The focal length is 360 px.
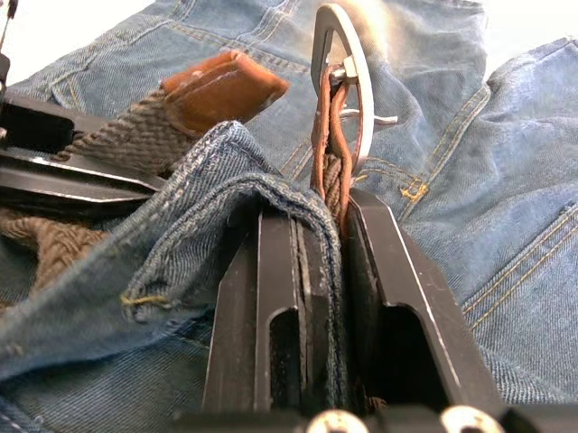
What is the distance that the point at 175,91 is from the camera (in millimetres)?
111

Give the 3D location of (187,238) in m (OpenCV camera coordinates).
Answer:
(-0.022, 0.006, 0.076)

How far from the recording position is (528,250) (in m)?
0.170

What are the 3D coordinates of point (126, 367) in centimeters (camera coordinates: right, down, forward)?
(-4.9, 4.8, 10.6)

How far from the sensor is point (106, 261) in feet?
0.254

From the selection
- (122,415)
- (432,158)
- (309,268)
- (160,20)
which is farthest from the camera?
(160,20)

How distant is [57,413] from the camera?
3.85 inches

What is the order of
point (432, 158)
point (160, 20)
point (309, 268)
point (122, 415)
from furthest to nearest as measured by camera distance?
point (160, 20), point (432, 158), point (122, 415), point (309, 268)

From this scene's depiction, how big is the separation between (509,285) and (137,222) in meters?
0.160

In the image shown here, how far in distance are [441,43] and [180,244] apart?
0.290 m

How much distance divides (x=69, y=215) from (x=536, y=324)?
0.631 feet

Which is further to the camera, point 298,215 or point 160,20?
point 160,20

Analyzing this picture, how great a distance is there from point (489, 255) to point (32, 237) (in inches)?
7.32

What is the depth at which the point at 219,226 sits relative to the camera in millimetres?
78

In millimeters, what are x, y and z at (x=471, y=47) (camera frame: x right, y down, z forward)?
(136, -120, 261)

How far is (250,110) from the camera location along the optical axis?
0.389ft

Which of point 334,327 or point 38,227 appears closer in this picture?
point 334,327

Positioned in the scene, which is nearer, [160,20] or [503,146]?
[503,146]

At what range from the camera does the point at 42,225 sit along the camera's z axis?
11.5cm

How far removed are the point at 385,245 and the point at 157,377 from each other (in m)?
0.084

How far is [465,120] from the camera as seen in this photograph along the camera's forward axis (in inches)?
8.79

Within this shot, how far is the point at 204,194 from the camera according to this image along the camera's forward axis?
79mm

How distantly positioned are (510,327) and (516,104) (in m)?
0.169
